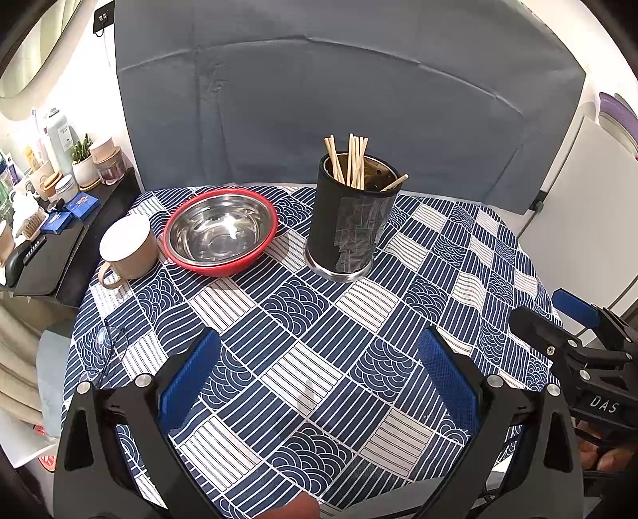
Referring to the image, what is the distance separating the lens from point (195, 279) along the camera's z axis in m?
0.340

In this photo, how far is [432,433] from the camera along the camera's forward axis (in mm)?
233

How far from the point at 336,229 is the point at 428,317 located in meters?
0.202

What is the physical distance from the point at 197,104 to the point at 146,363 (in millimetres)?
437

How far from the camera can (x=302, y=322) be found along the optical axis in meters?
0.324

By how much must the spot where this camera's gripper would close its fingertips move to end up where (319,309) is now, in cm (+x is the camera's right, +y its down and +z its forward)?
(0.3, 3.3, 20.9)

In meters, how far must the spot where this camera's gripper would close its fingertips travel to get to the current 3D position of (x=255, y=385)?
0.187

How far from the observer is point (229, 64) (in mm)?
299

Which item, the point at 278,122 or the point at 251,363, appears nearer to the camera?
the point at 251,363

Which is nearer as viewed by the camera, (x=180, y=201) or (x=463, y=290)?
(x=463, y=290)

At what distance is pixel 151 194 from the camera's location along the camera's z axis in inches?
18.09

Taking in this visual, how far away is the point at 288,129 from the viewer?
0.417 metres

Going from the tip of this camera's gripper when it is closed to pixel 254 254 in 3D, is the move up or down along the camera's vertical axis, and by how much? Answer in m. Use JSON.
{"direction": "up", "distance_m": 0.043}

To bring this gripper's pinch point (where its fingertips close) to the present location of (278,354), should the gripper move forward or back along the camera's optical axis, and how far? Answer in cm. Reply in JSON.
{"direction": "forward", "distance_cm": 15.9}

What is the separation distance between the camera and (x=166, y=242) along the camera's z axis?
1.014ft

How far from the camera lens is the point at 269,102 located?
1.209 feet

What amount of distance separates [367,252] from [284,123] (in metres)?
0.287

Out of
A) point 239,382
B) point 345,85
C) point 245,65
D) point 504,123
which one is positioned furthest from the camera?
point 504,123

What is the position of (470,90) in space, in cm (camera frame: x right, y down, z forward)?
(31.8, -35.5, 34.3)

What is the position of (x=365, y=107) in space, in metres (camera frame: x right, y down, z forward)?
(0.090, -0.289, 0.390)

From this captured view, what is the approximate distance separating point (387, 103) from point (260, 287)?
403 mm

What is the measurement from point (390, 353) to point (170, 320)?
30.8cm

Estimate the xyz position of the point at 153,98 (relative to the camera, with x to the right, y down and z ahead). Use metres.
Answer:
(-0.315, -0.313, 0.310)

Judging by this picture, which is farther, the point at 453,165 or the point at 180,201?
the point at 453,165

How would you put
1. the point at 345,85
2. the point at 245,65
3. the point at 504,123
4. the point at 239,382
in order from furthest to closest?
the point at 504,123 → the point at 345,85 → the point at 245,65 → the point at 239,382

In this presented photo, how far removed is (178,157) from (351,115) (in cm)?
36.4

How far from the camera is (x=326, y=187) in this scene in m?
0.279
